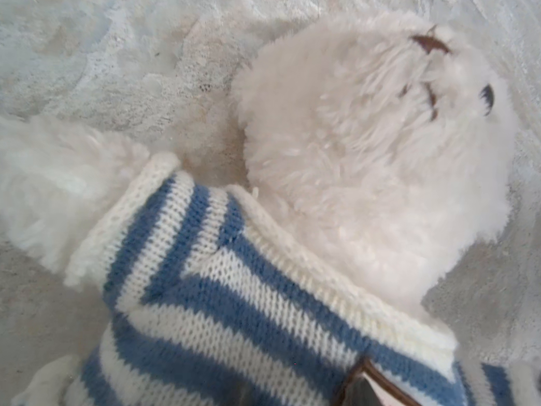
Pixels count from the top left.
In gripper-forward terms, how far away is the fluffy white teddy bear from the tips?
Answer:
0.019 m.
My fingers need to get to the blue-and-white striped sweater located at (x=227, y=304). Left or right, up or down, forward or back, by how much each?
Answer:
0.019 m to the left, then 0.018 m up, then 0.015 m forward.
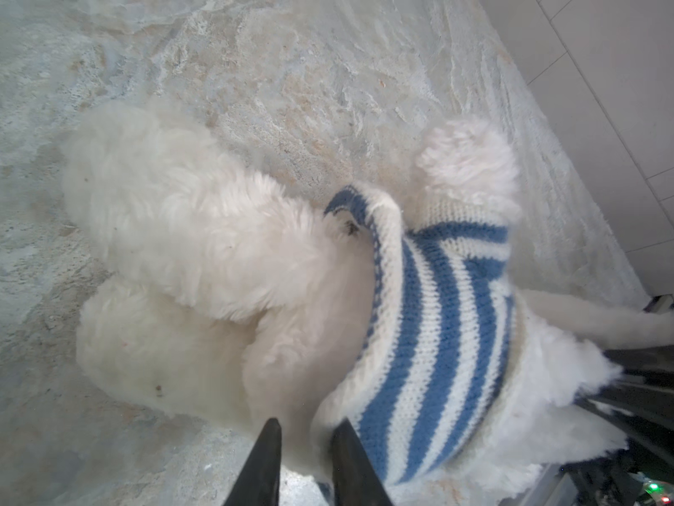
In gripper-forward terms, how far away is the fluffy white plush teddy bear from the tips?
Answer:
0.030 m.
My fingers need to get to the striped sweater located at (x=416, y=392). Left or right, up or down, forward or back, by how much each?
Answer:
0.037 m to the right, then 0.013 m up, then 0.003 m forward.
